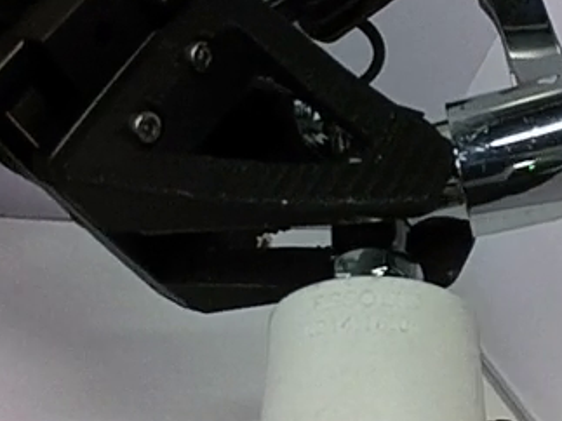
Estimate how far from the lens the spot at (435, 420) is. Roughly 8.0 cm from the viewpoint.
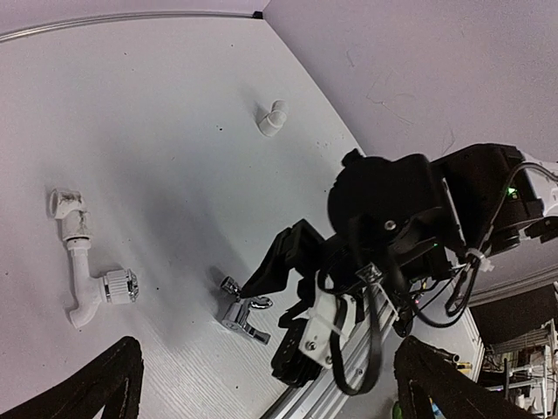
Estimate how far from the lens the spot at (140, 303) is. Roughly 31.7 cm from the viewpoint.
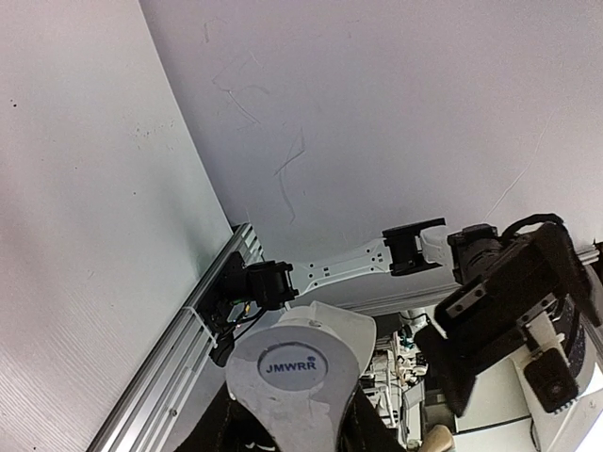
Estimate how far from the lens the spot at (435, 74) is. Roughly 53.8 cm from the viewpoint.
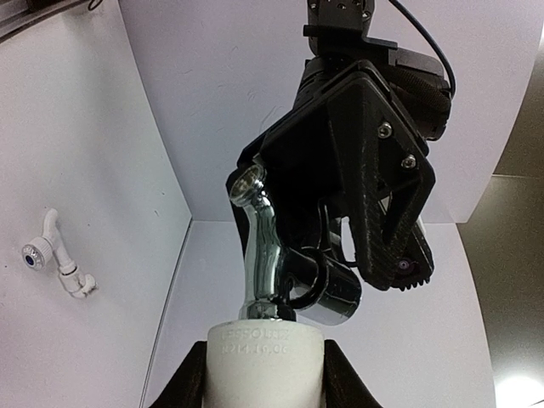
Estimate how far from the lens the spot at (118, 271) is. Roughly 53.7 cm from the viewpoint.
